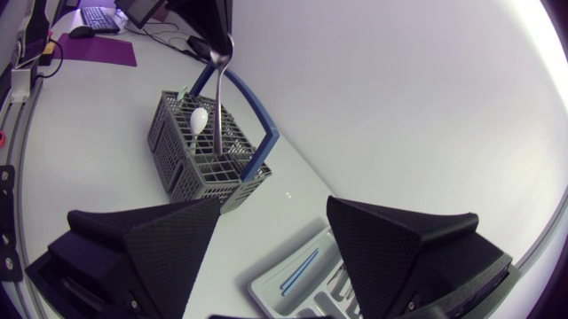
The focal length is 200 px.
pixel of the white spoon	200,120
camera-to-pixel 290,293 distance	0.31 m
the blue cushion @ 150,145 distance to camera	no blue cushion in view
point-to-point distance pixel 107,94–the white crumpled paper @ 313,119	no white crumpled paper visible
